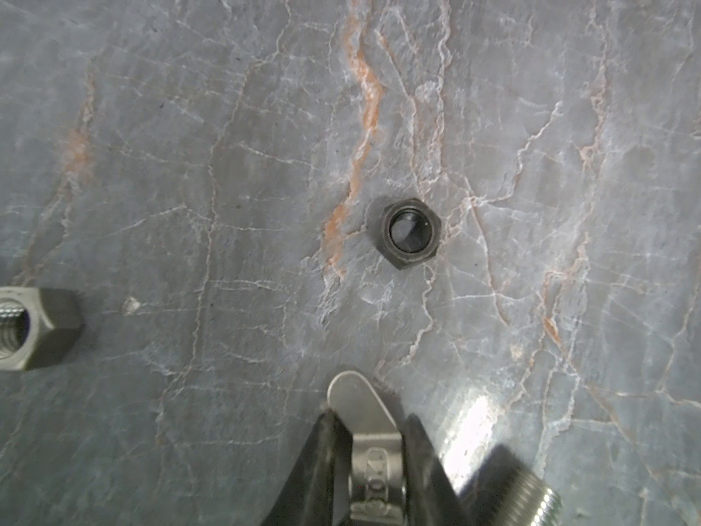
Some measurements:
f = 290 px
How far does pixel x=681, y=488 lie from the point of view of this shot in mm?
Answer:
96 mm
how far between the black nut seen at x=410, y=231 and pixel x=533, y=405
Answer in mm.
Answer:
72 mm
Let me check the distance from pixel x=479, y=460 to the silver screw seen at x=365, y=400. Answer in mm.
Answer:
44 mm
How far into the scene is pixel x=173, y=66, counting from the camera in mm?
Answer:
120 mm
